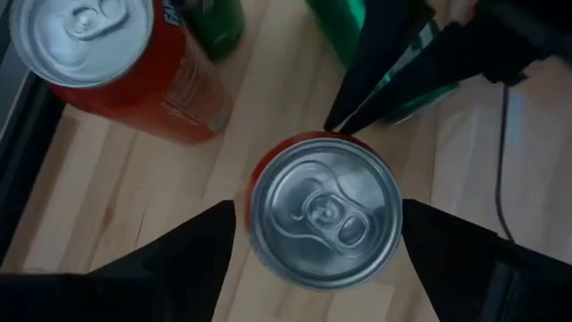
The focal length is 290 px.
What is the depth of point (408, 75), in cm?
11.7
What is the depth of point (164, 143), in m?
0.228
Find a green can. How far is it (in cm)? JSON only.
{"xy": [213, 17], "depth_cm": 18.0}
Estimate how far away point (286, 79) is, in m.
0.229
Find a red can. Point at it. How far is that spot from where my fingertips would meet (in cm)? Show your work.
Where the fingertips would meet: at (314, 214), depth ≈ 11.0 cm
Red can: at (112, 49), depth ≈ 10.6 cm
Ahead = object depth - fingertip depth = 10.6 - 11.0 = -0.4 cm
Right of the fingertips ≈ -7.5 cm
Down from the fingertips ≈ -6.1 cm
Straight-line distance = √(ahead² + right² + down²) = √((-0.4)² + (-7.5)² + (-6.1)²) = 9.7 cm
